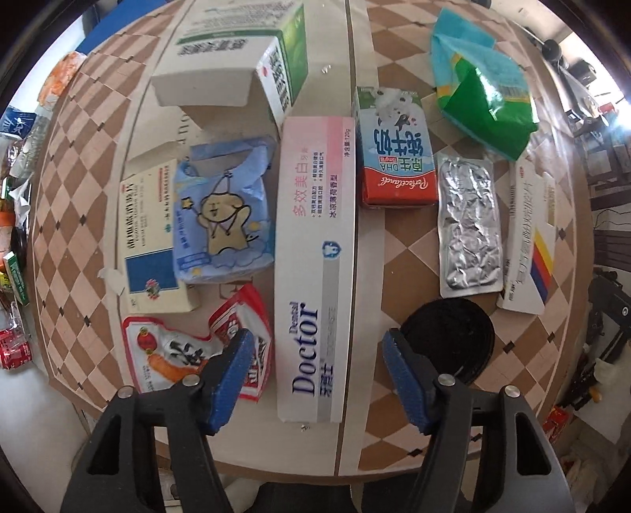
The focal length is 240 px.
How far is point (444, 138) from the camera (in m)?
0.171
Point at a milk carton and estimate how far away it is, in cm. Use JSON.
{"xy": [394, 158], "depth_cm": 14.2}
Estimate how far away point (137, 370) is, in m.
0.182
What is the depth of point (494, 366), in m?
0.190
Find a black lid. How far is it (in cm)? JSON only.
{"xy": [454, 339], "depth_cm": 17.3}
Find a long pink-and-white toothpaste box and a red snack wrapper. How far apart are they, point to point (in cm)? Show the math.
Long pink-and-white toothpaste box: at (312, 257), depth ≈ 15.2 cm
Red snack wrapper: at (170, 351), depth ≈ 17.5 cm
Difference in the image plane ≈ 14.8 cm
Depth difference = 17.5 − 15.2 = 2.3 cm
Distance = √(difference in the image plane² + depth difference²) = √(14.8² + 2.3²) = 15.0 cm
